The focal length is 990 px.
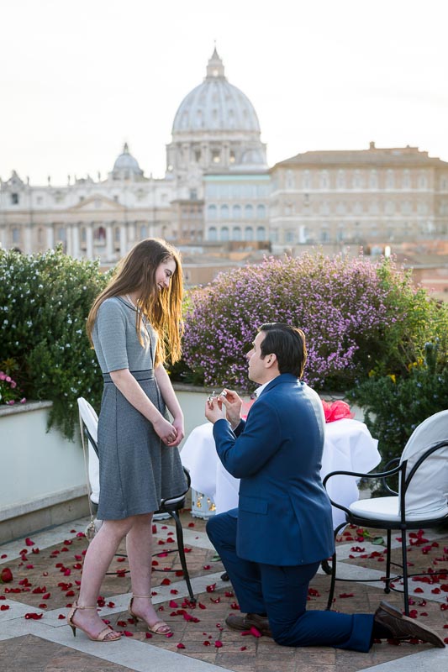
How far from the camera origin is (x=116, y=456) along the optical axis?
3.87 metres

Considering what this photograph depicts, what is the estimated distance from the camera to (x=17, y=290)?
6203 mm

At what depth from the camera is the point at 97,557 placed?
3.89 m

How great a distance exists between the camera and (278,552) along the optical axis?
3.59 meters

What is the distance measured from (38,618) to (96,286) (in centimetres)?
283

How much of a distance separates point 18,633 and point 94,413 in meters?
1.09

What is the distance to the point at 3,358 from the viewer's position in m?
6.26

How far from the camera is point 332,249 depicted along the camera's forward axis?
242ft

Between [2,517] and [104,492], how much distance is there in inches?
73.3

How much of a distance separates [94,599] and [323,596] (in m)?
1.11

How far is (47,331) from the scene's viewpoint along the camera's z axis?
626 centimetres

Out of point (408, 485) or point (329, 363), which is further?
point (329, 363)

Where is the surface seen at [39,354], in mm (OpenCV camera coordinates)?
(-1138, 111, 6121)

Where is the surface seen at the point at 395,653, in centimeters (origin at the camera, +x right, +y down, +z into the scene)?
(63, 117, 366)

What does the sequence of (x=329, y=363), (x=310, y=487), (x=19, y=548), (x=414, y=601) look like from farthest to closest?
(x=329, y=363) > (x=19, y=548) > (x=414, y=601) > (x=310, y=487)

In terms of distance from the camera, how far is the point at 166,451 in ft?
13.4

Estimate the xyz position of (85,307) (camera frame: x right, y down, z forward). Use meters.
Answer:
(-0.90, -0.18, 6.46)

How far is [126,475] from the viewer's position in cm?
388

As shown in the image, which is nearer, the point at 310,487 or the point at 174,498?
the point at 310,487

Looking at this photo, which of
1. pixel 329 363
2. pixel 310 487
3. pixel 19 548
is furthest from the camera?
pixel 329 363

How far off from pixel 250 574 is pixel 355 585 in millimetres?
896

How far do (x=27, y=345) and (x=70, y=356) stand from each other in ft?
0.96
